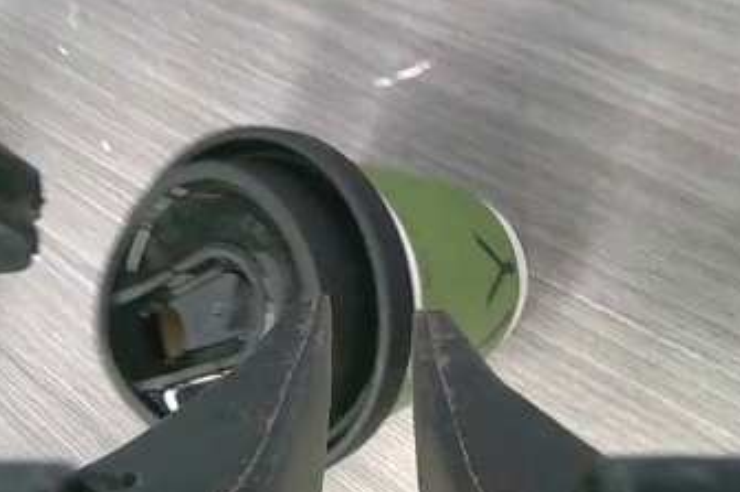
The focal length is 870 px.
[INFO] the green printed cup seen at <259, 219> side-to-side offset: 1.0 in left.
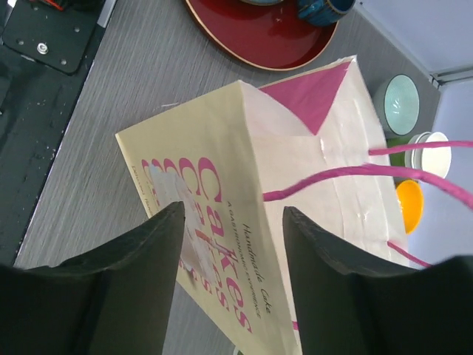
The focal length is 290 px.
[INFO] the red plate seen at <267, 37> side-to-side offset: 1.8 in right.
